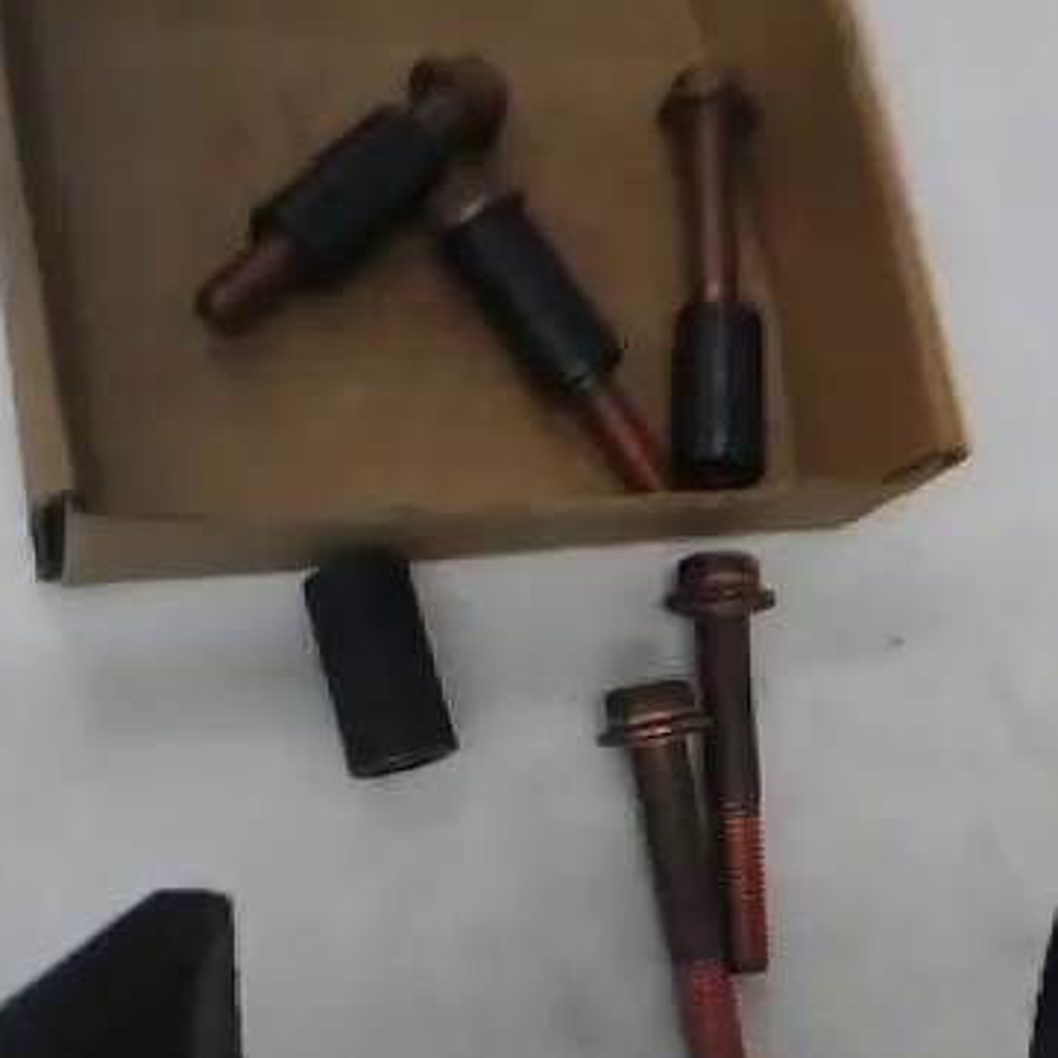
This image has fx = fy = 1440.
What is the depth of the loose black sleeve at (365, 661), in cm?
23.1
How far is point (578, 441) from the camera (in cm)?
27.1
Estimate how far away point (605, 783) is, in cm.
25.5
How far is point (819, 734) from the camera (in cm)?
27.4
